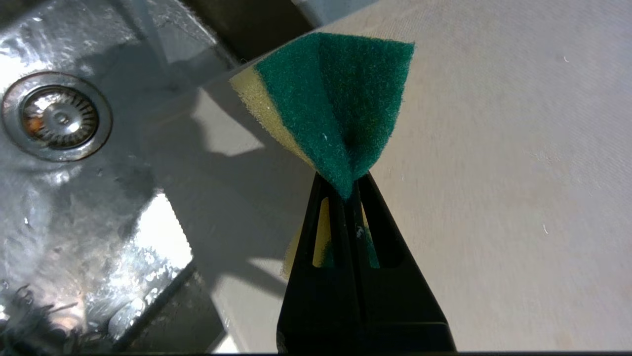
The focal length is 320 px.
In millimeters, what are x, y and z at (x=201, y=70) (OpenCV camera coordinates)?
(-163, -161, 460)

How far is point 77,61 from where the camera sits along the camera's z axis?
0.40 m

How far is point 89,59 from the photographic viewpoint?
405 mm

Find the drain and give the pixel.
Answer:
(57, 116)

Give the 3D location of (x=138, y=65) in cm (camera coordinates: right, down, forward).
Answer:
(-23.6, -15.8, 42.7)

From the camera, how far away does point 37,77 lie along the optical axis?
1.265 ft

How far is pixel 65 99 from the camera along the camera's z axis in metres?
0.40

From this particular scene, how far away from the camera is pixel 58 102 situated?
400 millimetres

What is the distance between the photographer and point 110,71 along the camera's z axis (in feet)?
1.36

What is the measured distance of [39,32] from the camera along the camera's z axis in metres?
0.38

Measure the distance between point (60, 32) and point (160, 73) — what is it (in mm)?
116

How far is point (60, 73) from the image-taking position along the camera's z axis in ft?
1.29
